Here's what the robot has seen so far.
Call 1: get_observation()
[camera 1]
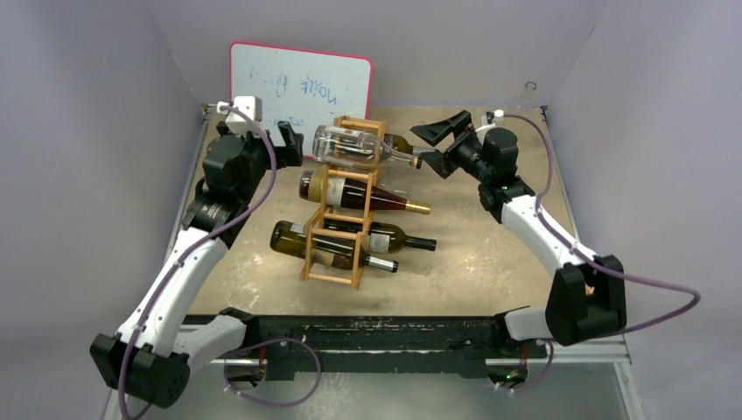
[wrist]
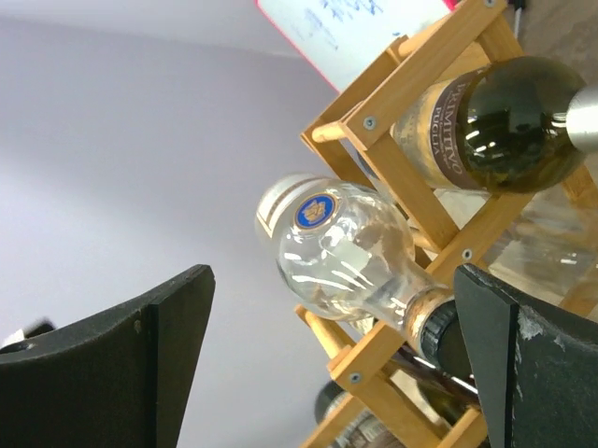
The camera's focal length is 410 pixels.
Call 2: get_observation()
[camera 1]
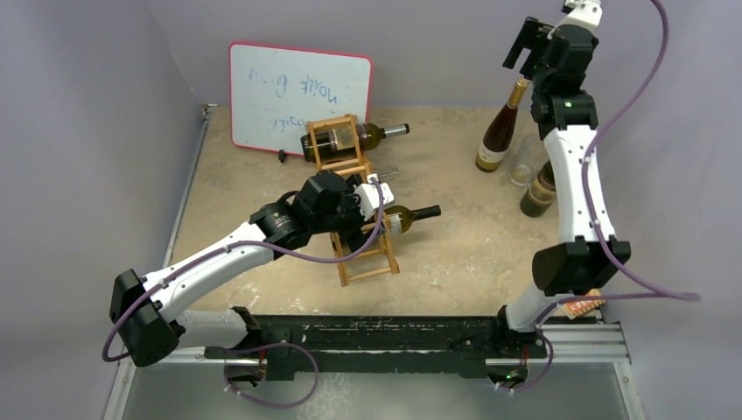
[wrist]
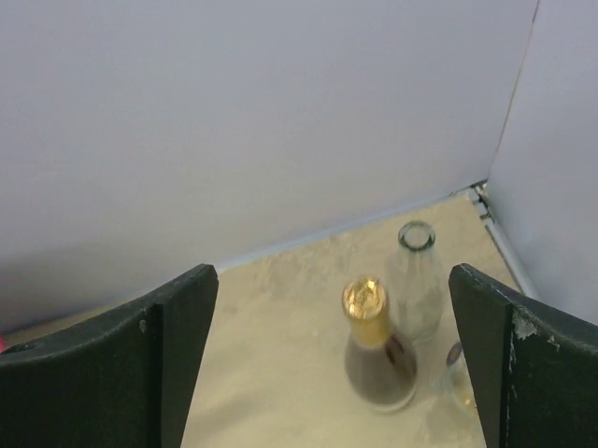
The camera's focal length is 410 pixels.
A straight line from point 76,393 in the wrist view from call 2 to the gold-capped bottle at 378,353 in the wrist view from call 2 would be 26.1 cm long.
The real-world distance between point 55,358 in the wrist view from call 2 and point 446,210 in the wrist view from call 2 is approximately 61.1 cm.
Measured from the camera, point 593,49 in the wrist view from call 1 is 32.1 cm away.
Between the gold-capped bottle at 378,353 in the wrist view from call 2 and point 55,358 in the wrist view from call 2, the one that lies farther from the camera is the gold-capped bottle at 378,353 in the wrist view from call 2.
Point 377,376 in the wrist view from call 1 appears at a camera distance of 25.4 cm.
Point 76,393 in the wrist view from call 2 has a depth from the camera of 7.2 cm.
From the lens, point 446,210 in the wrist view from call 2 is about 61.6 cm away.
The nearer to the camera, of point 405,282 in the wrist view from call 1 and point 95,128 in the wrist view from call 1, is point 405,282 in the wrist view from call 1.
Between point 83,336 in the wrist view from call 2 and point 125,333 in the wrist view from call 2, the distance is 0.8 cm.
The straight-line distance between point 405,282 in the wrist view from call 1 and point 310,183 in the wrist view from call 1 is 11.1 cm.
